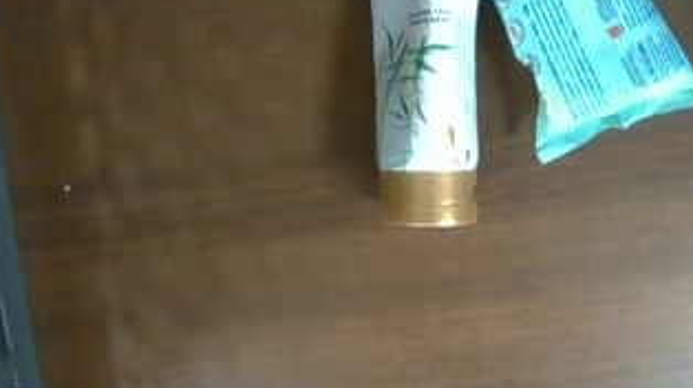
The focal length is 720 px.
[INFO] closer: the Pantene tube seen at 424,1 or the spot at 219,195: The Pantene tube seen at 424,1
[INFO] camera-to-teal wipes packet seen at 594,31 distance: 32 centimeters
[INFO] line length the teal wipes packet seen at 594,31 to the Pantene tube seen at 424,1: 8 centimeters
